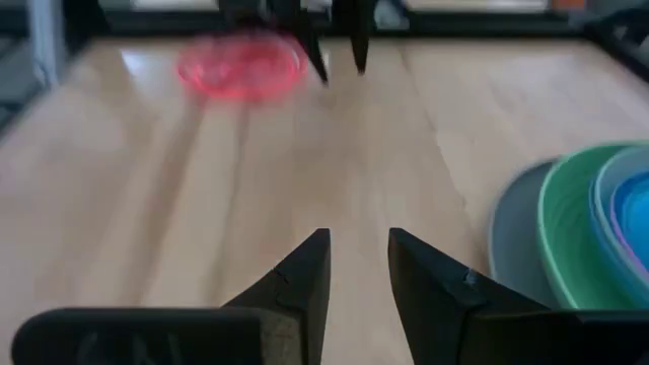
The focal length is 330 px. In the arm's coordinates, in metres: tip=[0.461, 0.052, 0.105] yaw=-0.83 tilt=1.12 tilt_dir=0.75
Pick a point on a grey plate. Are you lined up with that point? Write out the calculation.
Grey plate: pixel (514, 260)
Spot straight below the gripper: (344, 348)
Offset right in the picture ≈ 0.110 m
Offset up in the picture ≈ 0.047 m
Picture right, in the arm's axes = (cos(yaw), sin(yaw)) = (cos(-0.83), sin(-0.83)) = (0.675, -0.738)
Picture up, in the arm's axes = (-sin(yaw), cos(yaw)) = (0.738, 0.675)
Move = offset right × picture right + offset up × picture up = 0.110 × (0.675, -0.738) + 0.047 × (0.738, 0.675) = (0.109, -0.049) m
Target = tip + move = (0.461, 0.052) + (0.109, -0.049) = (0.570, 0.003) m
Distance to move = √(0.109² + (-0.049)²) = 0.120 m
Lined up (within 0.02 m)? 0.120 ≥ 0.02, so no
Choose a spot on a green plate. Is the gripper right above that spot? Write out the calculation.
Green plate: pixel (582, 282)
Spot straight below the gripper: (344, 348)
Offset right in the picture ≈ 0.139 m
Offset up in the picture ≈ 0.029 m
Picture right, in the arm's axes = (cos(yaw), sin(yaw)) = (cos(-0.83), sin(-0.83)) = (0.675, -0.738)
Picture up, in the arm's axes = (-sin(yaw), cos(yaw)) = (0.738, 0.675)
Move = offset right × picture right + offset up × picture up = 0.139 × (0.675, -0.738) + 0.029 × (0.738, 0.675) = (0.115, -0.083) m
Target = tip + move = (0.461, 0.052) + (0.115, -0.083) = (0.576, -0.031) m
Distance to move = √(0.115² + (-0.083)²) = 0.142 m
Lined up (within 0.02 m)? 0.142 ≥ 0.02, so no
